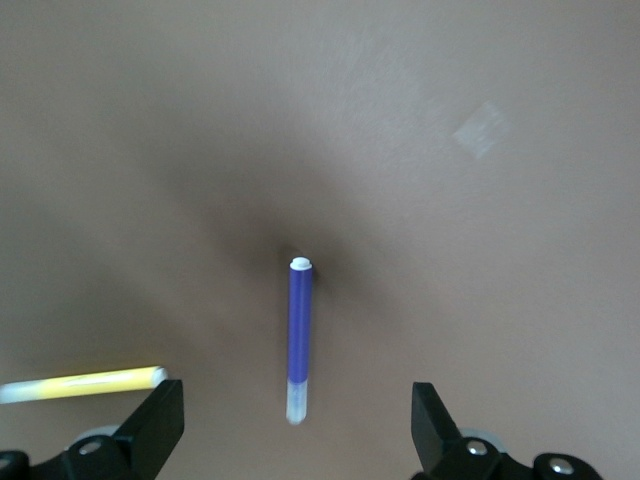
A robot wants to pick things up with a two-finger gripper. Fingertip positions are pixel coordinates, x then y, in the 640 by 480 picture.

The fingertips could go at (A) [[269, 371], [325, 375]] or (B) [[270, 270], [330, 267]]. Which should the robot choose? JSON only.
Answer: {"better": "A", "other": "slips"}

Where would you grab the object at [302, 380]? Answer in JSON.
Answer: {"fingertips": [[264, 335], [333, 340]]}

